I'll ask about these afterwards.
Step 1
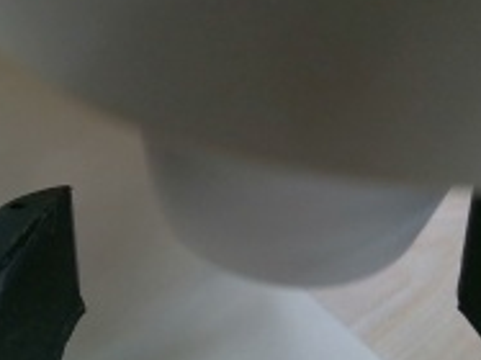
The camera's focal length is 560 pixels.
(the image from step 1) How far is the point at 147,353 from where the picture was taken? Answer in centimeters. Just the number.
20.3
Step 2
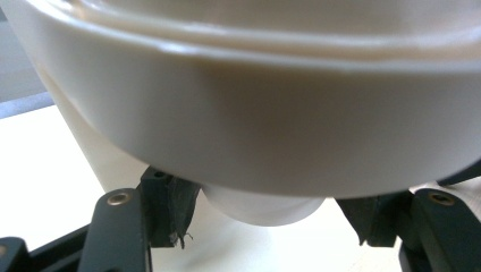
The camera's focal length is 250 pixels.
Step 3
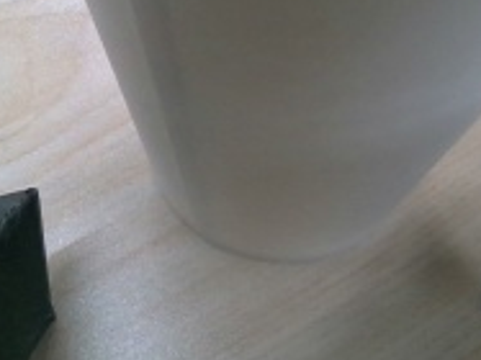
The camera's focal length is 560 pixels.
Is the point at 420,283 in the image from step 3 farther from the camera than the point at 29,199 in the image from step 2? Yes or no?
No.
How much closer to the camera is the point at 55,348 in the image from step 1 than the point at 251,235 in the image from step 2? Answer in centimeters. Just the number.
11.3
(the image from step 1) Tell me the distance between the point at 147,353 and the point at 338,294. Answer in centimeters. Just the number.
8.3
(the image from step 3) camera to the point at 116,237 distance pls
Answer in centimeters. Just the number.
11.0
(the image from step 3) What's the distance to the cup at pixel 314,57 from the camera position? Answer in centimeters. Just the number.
4.9
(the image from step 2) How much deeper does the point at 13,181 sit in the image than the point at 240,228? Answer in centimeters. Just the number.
5.9
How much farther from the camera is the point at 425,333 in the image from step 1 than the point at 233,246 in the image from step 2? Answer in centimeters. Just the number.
3.7
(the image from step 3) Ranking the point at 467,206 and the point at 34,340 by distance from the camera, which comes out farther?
point at 467,206
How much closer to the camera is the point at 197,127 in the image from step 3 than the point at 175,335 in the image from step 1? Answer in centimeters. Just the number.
14.5
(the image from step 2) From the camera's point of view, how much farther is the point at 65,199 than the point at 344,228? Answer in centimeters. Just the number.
3.2
